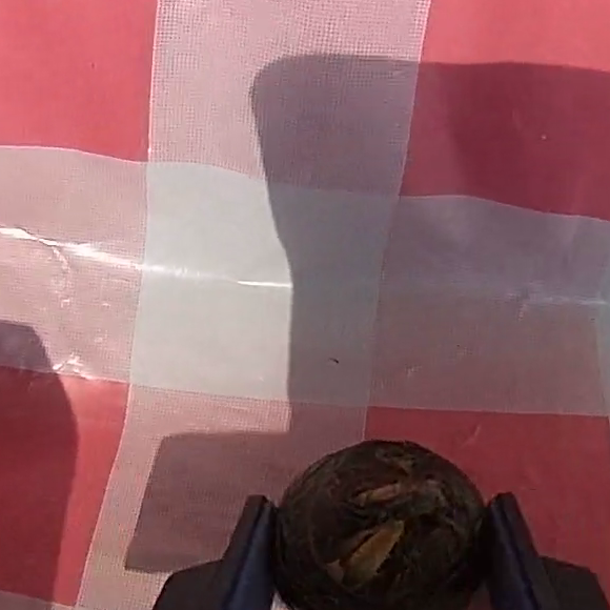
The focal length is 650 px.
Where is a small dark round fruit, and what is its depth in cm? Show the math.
Pixel: (381, 545)
Edge pixels: (277, 542), (476, 551)
Size in the image = √((476 − 277)² + (551 − 542)²) = 199 px
Physical size ≈ 3.4 cm
Depth = focal length × physical size ÷ size in the image = 650 × 3.4 ÷ 199 = 11.1 cm
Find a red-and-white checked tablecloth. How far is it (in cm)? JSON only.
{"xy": [42, 24], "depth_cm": 10.6}
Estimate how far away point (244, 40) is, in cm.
11.4
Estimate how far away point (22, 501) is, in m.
0.131
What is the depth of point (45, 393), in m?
0.143
